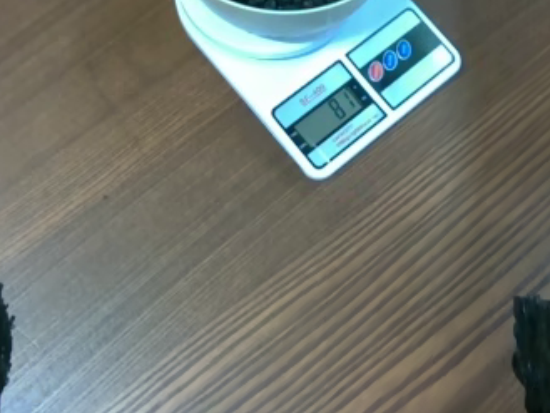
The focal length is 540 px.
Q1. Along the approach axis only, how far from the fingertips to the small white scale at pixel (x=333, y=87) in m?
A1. 0.300 meters

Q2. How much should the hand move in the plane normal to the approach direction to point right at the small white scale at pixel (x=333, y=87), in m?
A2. Right: 0.044 meters, down: 0.075 meters

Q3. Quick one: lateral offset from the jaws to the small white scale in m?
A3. Right: 0.044 meters

